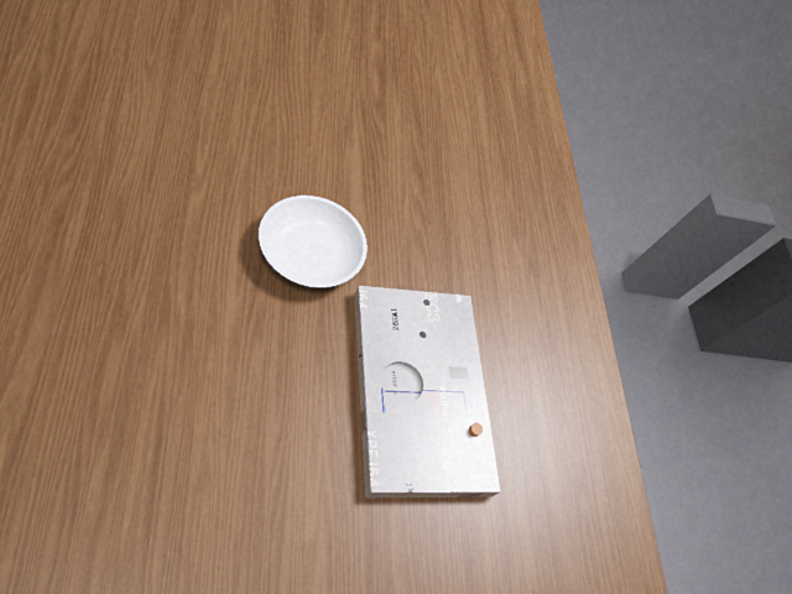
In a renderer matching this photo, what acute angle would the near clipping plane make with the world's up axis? 55°
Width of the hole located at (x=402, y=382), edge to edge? 0.035 m
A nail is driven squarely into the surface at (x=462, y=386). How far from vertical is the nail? 0°
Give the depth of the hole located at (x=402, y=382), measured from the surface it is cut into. 0.005 m
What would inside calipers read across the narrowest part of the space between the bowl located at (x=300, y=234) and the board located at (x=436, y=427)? 0.009 m
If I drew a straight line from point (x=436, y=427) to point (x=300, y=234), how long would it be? 0.198 m
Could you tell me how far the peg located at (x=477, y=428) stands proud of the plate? 0.006 m
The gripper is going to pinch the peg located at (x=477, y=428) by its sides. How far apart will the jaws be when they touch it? 0.010 m
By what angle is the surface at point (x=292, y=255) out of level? 0°
